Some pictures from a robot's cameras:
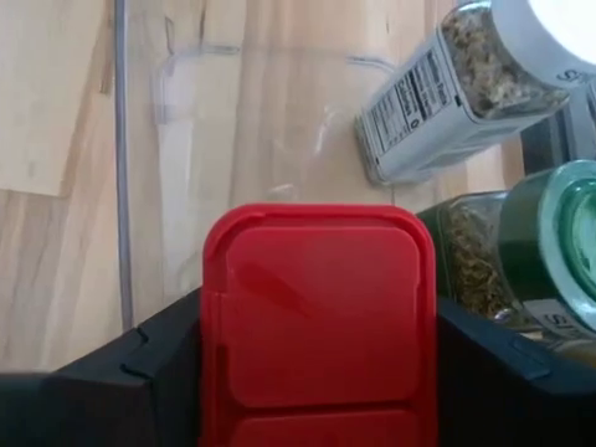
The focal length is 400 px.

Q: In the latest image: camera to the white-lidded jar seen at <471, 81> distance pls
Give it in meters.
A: 0.141m
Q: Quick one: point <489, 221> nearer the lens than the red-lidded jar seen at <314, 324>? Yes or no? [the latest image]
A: no
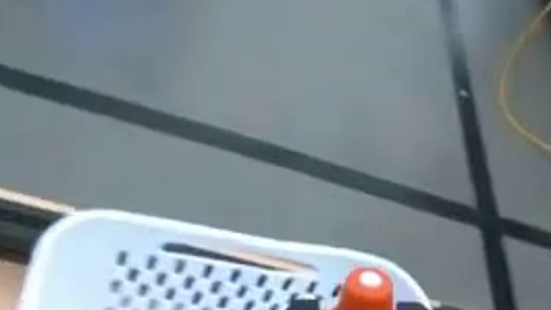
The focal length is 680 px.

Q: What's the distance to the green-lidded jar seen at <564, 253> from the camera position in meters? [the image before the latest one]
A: 0.101m
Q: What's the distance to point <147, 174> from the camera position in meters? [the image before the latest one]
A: 0.179m
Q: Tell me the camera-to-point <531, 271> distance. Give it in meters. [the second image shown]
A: 1.708m
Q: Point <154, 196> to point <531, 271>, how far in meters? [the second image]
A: 0.976m
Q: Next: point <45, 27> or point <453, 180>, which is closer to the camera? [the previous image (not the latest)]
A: point <45, 27>
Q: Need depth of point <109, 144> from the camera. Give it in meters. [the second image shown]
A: 1.540m
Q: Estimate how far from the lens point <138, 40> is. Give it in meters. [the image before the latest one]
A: 0.193m
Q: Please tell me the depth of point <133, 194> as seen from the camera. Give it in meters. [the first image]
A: 0.175m
